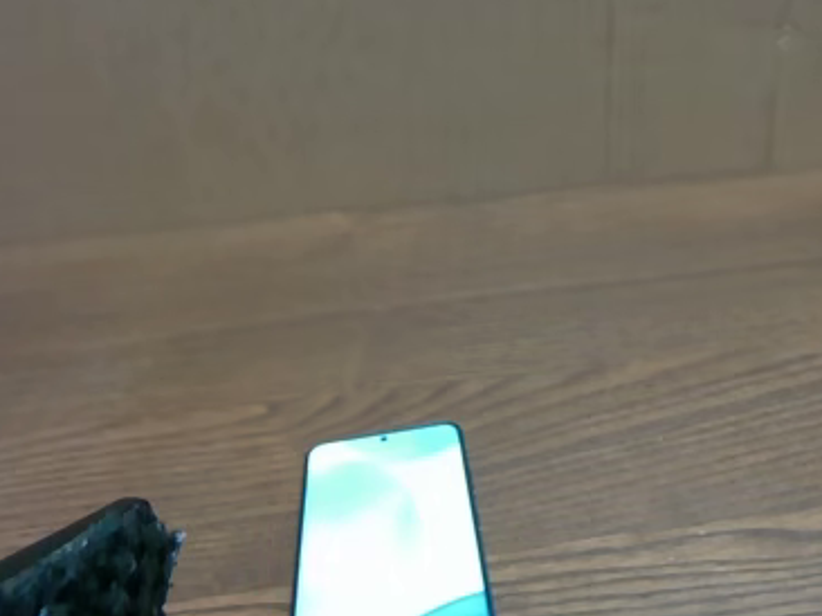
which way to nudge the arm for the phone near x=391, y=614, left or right left
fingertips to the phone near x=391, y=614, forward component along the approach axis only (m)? 0.118
